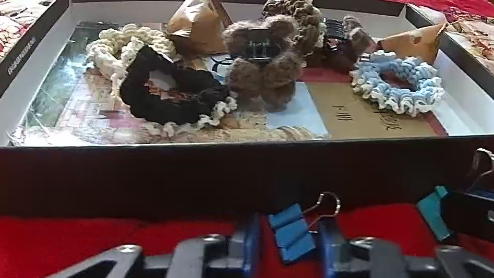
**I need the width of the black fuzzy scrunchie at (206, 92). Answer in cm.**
5.1 cm

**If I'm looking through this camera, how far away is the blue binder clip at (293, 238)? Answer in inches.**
6.2 in

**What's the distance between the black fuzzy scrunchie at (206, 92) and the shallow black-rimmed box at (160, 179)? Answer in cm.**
7.3 cm

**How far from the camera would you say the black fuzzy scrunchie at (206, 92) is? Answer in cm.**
20.8 cm

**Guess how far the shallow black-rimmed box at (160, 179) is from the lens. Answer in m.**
0.147 m

